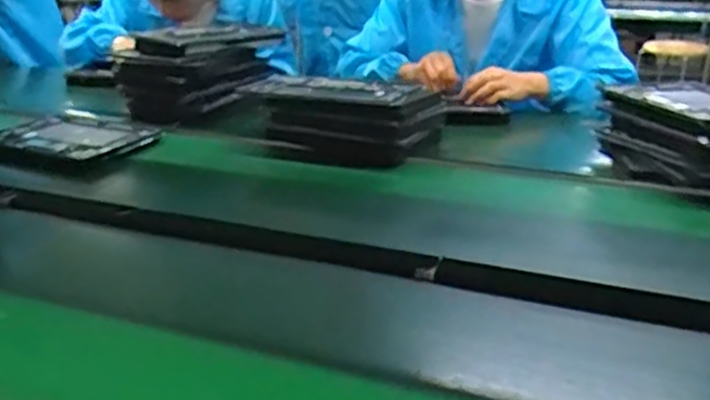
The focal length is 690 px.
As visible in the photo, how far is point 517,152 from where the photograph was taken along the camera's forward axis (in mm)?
1249

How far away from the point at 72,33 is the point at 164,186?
72.0cm

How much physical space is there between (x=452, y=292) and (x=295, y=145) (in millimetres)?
458

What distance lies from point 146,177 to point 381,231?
0.377m

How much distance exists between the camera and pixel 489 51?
140.8 centimetres

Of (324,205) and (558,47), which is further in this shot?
(558,47)

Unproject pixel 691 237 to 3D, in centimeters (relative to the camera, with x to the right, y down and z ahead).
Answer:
(40.9, 4.5, 83.5)

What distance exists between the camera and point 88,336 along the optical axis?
0.634 m

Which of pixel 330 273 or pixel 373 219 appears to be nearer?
pixel 330 273

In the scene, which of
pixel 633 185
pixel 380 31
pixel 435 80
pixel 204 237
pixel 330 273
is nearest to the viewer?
pixel 330 273

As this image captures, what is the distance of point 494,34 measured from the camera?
4.588ft

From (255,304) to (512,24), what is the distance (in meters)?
0.911

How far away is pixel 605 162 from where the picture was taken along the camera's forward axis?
1041mm

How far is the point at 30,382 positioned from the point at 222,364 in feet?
0.650

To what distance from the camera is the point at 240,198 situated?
1.031 m

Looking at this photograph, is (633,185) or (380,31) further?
(380,31)

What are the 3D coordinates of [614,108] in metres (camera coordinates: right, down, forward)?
(0.390, -0.138, 1.032)

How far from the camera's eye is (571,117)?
50.24 inches

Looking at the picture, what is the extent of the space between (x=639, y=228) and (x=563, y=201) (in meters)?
0.097

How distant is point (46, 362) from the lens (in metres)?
0.629

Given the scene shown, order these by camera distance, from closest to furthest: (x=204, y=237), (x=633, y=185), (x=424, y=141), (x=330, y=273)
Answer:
(x=330, y=273) < (x=204, y=237) < (x=633, y=185) < (x=424, y=141)

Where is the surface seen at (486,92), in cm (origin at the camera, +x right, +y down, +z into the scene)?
(23.3, -19.0, 121.6)

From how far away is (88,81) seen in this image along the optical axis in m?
1.513
